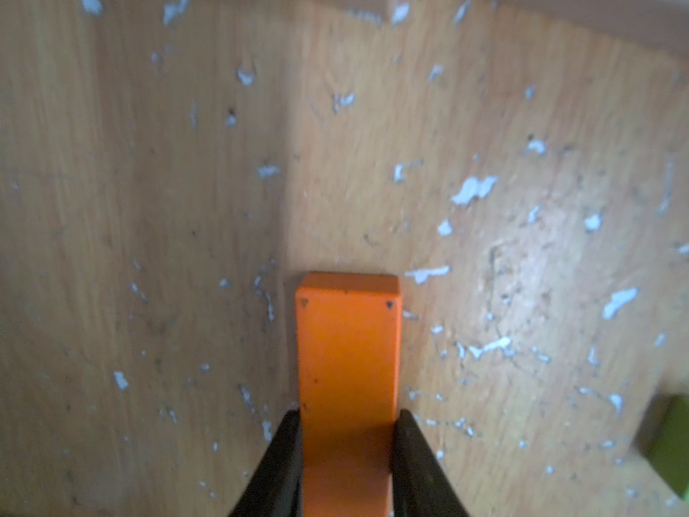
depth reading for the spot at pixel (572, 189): 2.9 inches
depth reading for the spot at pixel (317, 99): 2.9 inches
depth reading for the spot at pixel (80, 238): 3.7 inches
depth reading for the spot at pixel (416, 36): 2.7 inches
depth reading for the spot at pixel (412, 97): 2.8 inches
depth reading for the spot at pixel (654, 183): 2.8 inches
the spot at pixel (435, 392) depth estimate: 3.6 inches
